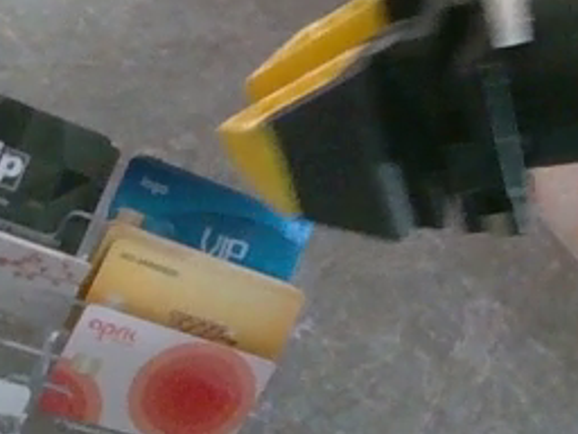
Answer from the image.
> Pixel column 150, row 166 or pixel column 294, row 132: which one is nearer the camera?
Pixel column 294, row 132
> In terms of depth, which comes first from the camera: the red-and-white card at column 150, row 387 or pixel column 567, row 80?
Pixel column 567, row 80
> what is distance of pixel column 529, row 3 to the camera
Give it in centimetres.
25.8 centimeters
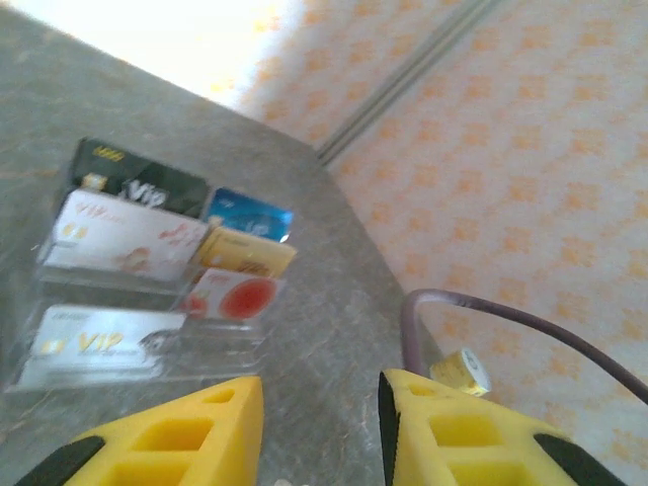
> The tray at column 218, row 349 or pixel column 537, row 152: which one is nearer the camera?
The tray at column 218, row 349
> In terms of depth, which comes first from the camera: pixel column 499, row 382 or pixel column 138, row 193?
Pixel column 138, row 193
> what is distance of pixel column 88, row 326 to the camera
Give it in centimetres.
24.7 centimeters
